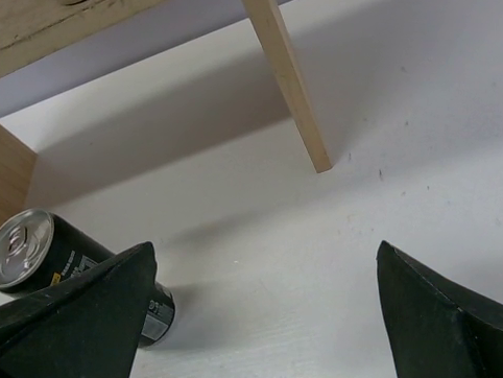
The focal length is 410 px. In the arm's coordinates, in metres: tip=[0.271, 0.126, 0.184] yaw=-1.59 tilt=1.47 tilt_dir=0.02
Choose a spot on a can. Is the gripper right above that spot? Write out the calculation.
Can: at (37, 251)
Spot straight below the gripper: (362, 361)
Error right in the picture ≈ -0.160 m
Error up in the picture ≈ 0.042 m
Picture right, in the arm's axes = (cos(yaw), sin(yaw)) = (cos(-1.59), sin(-1.59)) = (-0.019, -1.000)
Picture up, in the arm's axes = (-sin(yaw), cos(yaw)) = (1.000, -0.019)
Move = error right × picture right + error up × picture up = -0.160 × (-0.019, -1.000) + 0.042 × (1.000, -0.019) = (0.045, 0.159) m
New position = tip + move = (0.271, 0.126) + (0.045, 0.159) = (0.316, 0.285) m
Distance to move = √(0.045² + 0.159²) = 0.165 m
Lined up (within 0.02 m)? 0.165 ≥ 0.02, so no
